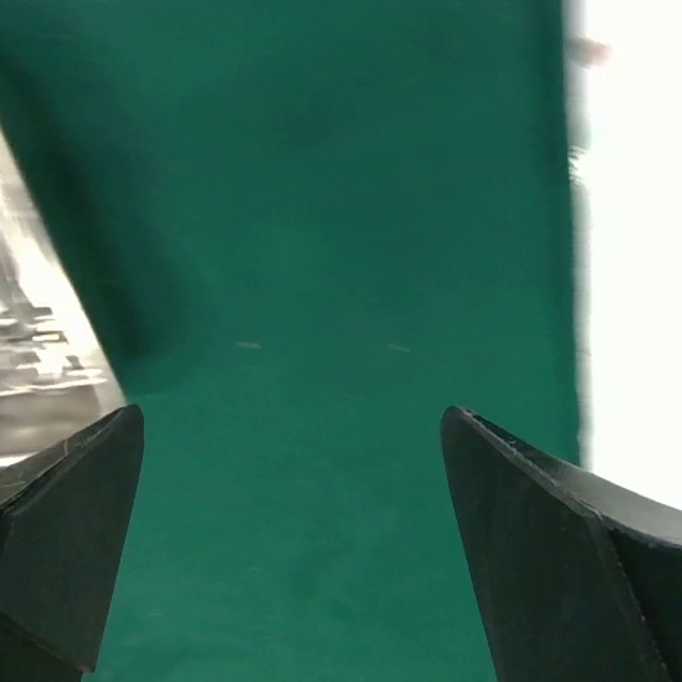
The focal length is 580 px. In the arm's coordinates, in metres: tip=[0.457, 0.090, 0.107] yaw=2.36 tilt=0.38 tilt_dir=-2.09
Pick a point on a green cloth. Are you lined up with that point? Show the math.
Green cloth: pixel (300, 187)
Where the gripper would land: (317, 277)
Error right in the picture ≈ -0.006 m
Error up in the picture ≈ 0.036 m
Picture right, in the arm's axes = (cos(yaw), sin(yaw)) = (cos(2.36), sin(2.36)) = (-0.710, 0.704)
Picture up, in the arm's axes = (-sin(yaw), cos(yaw)) = (-0.704, -0.710)
Move = error right × picture right + error up × picture up = -0.006 × (-0.710, 0.704) + 0.036 × (-0.704, -0.710) = (-0.021, -0.030) m
New position = tip + move = (0.457, 0.090) + (-0.021, -0.030) = (0.436, 0.060) m
Length of the move = √((-0.021)² + (-0.030)²) = 0.037 m
Lined up (within 0.02 m)? 0.037 ≥ 0.02, so no
